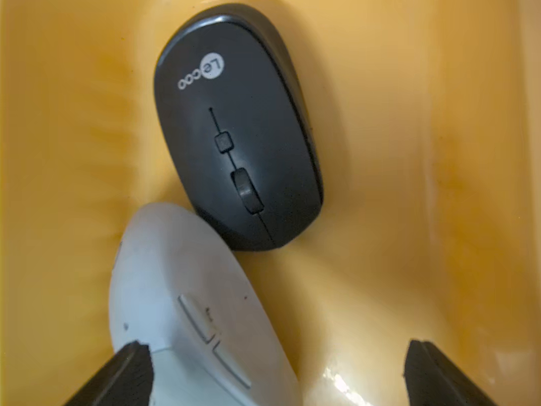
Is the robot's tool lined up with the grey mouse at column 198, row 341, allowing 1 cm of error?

nope

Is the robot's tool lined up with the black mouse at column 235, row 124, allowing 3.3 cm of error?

nope

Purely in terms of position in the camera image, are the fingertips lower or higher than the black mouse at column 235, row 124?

lower

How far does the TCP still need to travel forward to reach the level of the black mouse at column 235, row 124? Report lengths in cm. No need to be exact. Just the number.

6

